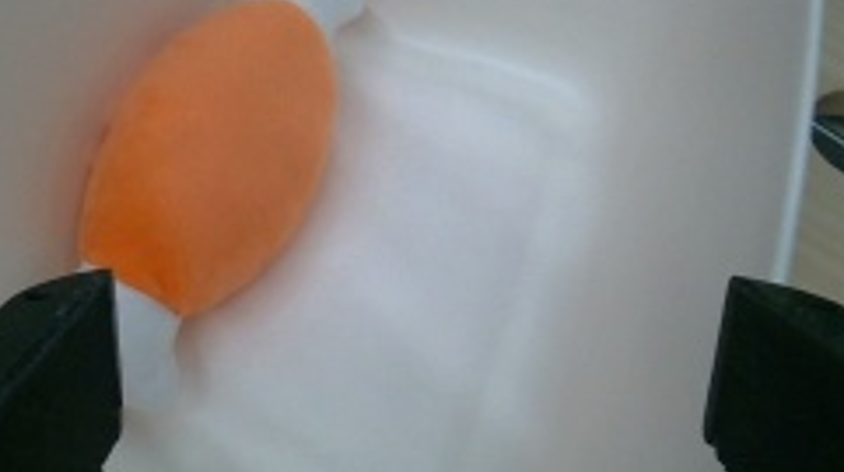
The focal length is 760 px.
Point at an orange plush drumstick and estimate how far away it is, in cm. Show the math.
Position in the image: (208, 169)
Opposite edges: (120, 99), (293, 230)
Size in pixels = sqrt((293 - 120)**2 + (230 - 99)**2) = 217 px
Real size ~ 7.5 cm
Depth = focal length * real size / size in pixels = 760 * 7.5 / 217 = 26.3 cm
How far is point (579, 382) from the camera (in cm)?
25.9
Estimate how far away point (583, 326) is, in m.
0.271
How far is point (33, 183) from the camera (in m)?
0.234
